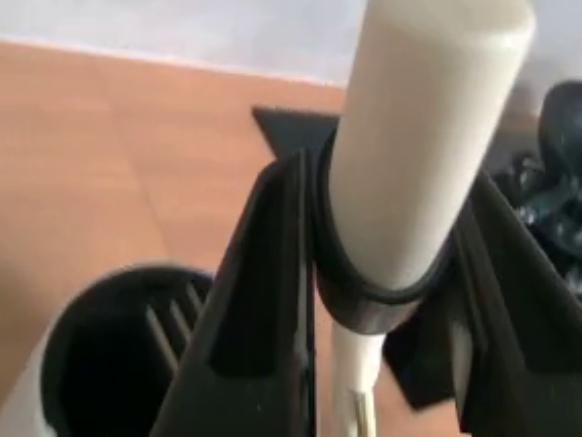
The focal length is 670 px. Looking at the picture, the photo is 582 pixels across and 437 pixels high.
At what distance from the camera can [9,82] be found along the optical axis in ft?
2.24

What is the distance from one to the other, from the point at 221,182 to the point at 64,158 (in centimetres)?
18.2

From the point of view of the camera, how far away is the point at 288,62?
3.085ft

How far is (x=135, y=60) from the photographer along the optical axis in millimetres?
813

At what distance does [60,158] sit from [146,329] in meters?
0.38

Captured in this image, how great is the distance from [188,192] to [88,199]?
11.9 centimetres

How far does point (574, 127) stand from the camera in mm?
1115

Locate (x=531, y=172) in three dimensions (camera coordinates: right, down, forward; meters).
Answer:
(0.360, -0.068, 0.965)

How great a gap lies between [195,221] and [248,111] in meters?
0.23

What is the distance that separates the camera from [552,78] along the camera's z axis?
48.78 inches

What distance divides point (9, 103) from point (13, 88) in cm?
2.3

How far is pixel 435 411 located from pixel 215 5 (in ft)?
1.76

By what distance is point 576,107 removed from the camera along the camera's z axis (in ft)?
3.66

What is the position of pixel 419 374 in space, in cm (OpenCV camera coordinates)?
(13.9, 16.6, 70.1)

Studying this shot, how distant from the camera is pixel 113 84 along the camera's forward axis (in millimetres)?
772

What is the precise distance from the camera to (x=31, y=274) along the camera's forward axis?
0.56m

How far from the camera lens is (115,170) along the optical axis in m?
0.68

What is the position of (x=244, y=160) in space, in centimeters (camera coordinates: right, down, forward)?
(-5.5, -7.1, 81.4)
